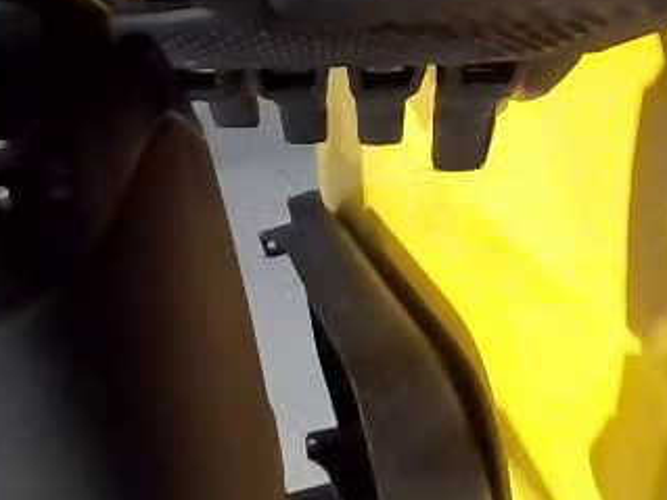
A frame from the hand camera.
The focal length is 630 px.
From the camera, how far is the housing @ (410,455)? Reply in plain English. Around 21.3 cm.
Does pixel (224,319) or pixel (651,429) sit farther from the camera? Reply in plain English. My answer is pixel (651,429).
What's the camera depth reading for pixel (429,203)? Reply in plain English. The camera is 23.5 cm from pixel (429,203).
Checking: how far is pixel (168,168) from my camera right now? Reply in plain English. Its depth is about 6.3 cm.
Estimate the camera's range to pixel (178,155). Reply in plain English. Somewhere near 6.6 cm.
How much distance separates the camera from pixel (274,494)? Reply in plain English. Roughly 8.7 cm.
So how far away from us is pixel (212,457) in this picture? Reply in plain English. Close to 6.7 cm.
